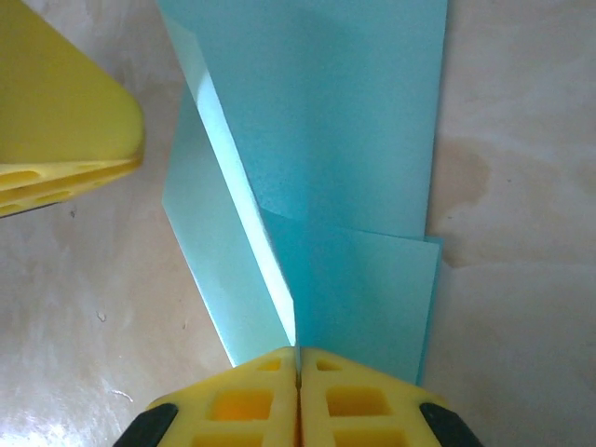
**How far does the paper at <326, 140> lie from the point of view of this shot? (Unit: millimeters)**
~106 mm.

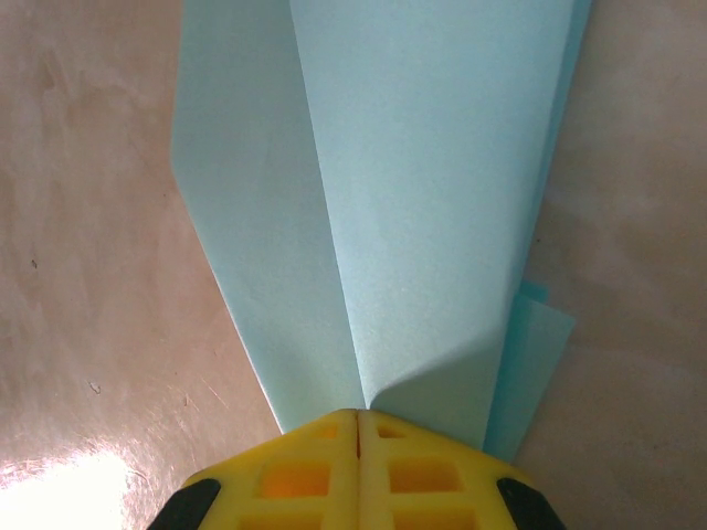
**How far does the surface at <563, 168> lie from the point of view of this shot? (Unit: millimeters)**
~71 mm.

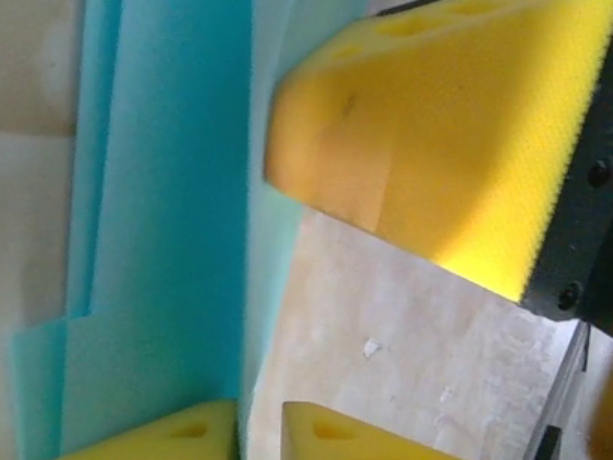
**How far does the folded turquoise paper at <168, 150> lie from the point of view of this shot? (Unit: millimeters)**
~79 mm.

